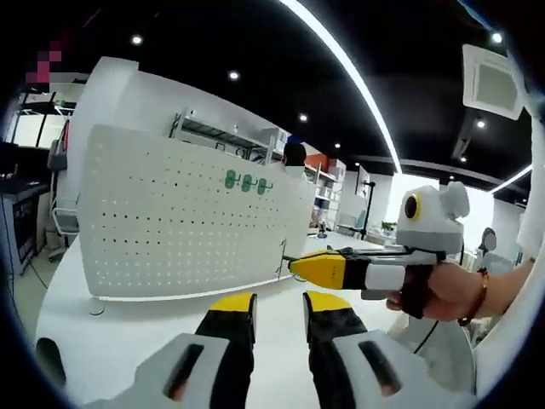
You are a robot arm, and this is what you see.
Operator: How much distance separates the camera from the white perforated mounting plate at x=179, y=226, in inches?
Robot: The depth is 13.9 in.
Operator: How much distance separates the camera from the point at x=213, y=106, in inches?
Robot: The depth is 102.2 in.
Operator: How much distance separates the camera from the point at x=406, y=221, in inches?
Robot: The depth is 6.0 in.
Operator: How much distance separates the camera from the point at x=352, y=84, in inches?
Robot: The depth is 85.4 in.
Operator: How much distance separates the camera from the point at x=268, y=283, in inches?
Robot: The depth is 23.2 in.
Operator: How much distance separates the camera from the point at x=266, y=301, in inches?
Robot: The depth is 18.5 in.
